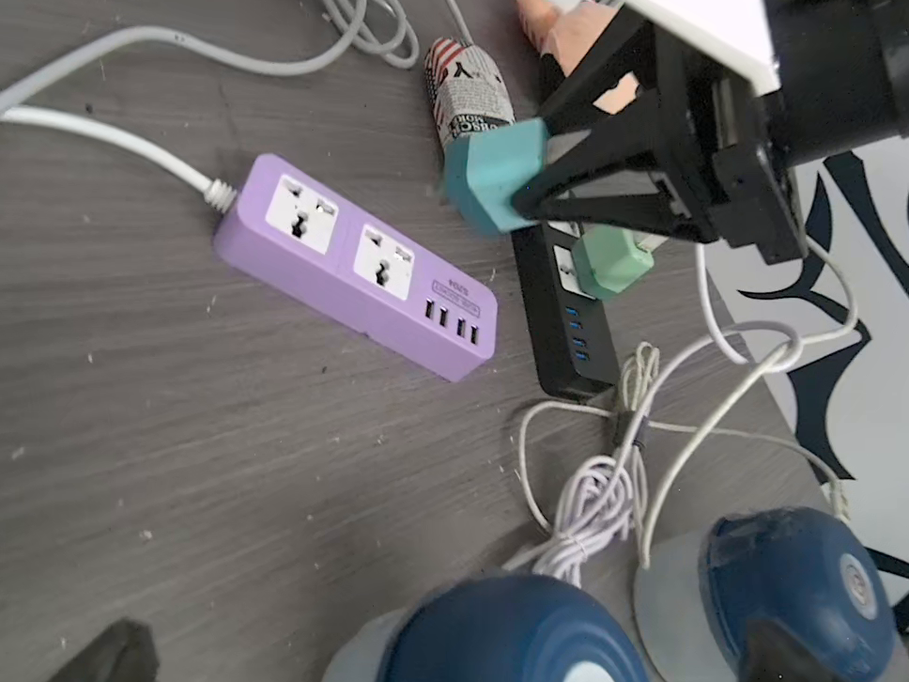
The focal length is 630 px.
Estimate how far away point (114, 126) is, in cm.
31.3
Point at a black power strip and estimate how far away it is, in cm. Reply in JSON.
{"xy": [568, 322], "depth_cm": 41.9}
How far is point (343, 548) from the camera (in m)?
0.288
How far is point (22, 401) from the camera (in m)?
0.236
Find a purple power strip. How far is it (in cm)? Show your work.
Location: (305, 240)
Edge pixels: (237, 201), (495, 344)
Apparent size = sqrt((495 - 237)^2 + (344 - 201)^2) = 295 px
True size ≈ 15.9 cm
Depth = focal length * true size / apparent size = 630 * 15.9 / 295 = 34.0 cm
